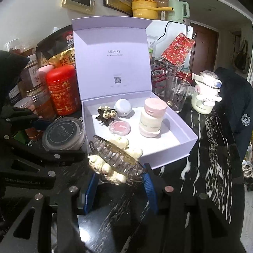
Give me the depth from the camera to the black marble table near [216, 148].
I'd say 27.6 centimetres.

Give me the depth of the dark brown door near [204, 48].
I'd say 249.1 centimetres.

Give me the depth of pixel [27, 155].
I'd say 8.4 centimetres.

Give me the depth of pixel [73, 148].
I'd say 13.6 centimetres.

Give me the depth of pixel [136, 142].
I'd say 28.3 centimetres.

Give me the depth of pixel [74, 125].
I'd say 15.4 centimetres.

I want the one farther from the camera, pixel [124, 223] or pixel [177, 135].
Pixel [177, 135] is the more distant one.

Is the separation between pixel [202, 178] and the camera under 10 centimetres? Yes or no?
no

